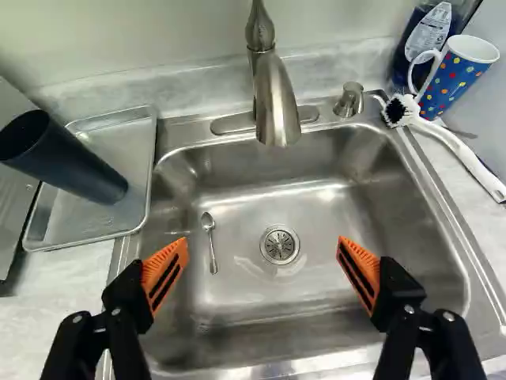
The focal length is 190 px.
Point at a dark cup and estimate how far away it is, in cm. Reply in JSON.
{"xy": [68, 162], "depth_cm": 27.0}
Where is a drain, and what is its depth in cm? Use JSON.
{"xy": [281, 245], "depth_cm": 54.0}
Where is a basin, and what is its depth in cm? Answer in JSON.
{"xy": [236, 289], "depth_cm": 49.4}
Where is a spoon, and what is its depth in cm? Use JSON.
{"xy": [209, 242], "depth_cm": 54.6}
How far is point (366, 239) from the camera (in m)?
0.515
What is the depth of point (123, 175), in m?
0.405
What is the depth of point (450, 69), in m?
0.328
